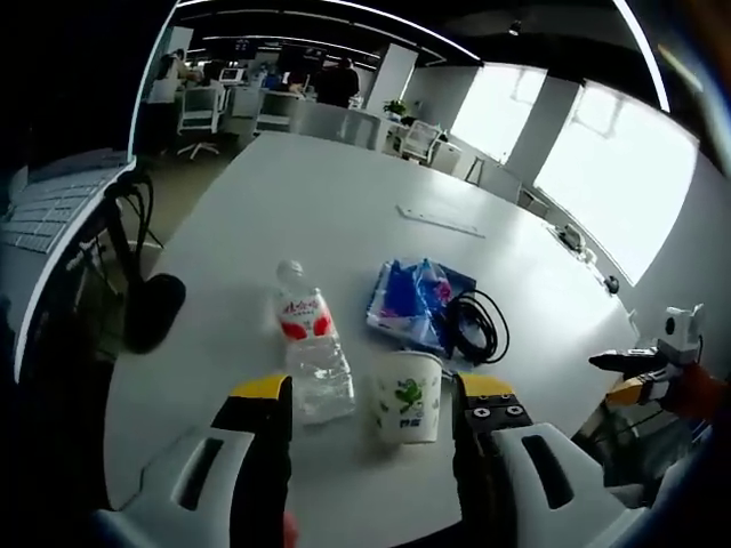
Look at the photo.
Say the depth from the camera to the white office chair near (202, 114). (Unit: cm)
It's 165.8 centimeters away.
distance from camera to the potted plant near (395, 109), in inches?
I'd estimate 121.7 inches.
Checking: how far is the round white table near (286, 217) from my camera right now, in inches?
Depth: 15.7 inches.
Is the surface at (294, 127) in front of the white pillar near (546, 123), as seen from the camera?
yes
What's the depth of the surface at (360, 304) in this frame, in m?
It's 0.311 meters away.
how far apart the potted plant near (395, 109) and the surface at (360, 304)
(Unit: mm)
Best guess: 3793 millimeters.
